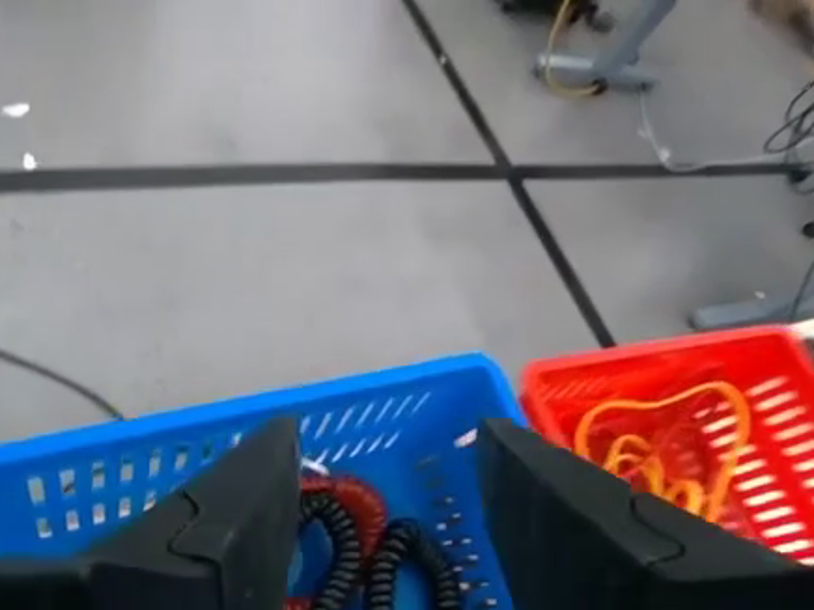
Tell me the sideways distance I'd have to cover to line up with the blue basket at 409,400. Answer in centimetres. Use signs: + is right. 1.2
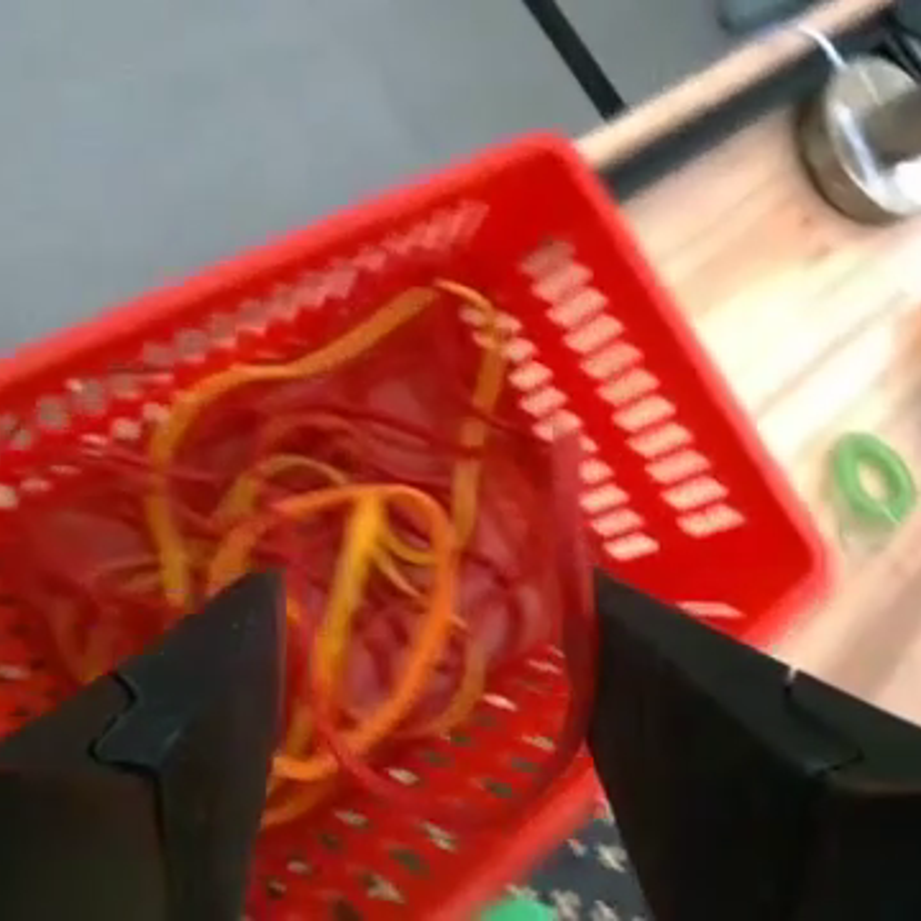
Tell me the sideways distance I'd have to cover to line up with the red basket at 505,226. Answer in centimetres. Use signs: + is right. 2.4
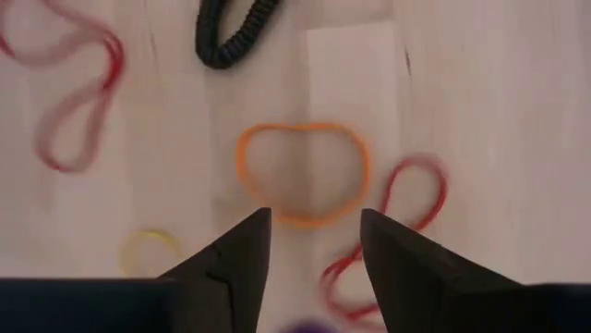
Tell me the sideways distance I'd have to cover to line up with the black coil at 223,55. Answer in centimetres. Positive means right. -4.4
